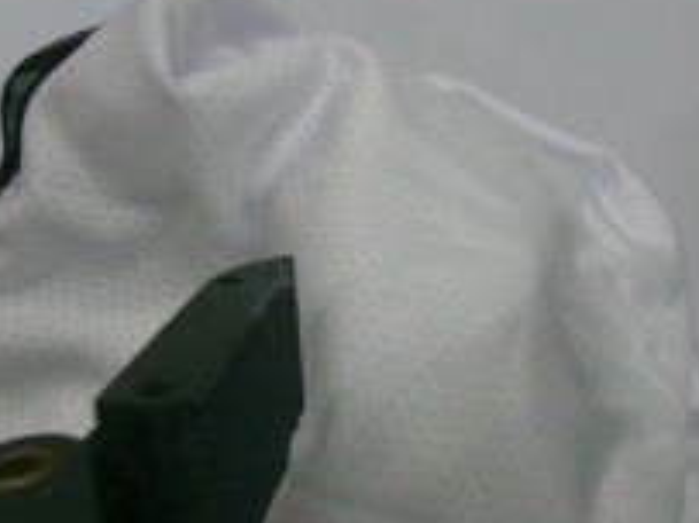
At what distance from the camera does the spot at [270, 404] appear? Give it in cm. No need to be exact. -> 9 cm
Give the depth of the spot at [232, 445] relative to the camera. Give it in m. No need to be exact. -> 0.08 m
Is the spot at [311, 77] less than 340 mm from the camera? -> yes
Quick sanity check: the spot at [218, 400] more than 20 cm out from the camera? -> no
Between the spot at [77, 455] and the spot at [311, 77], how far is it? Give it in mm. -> 98 mm
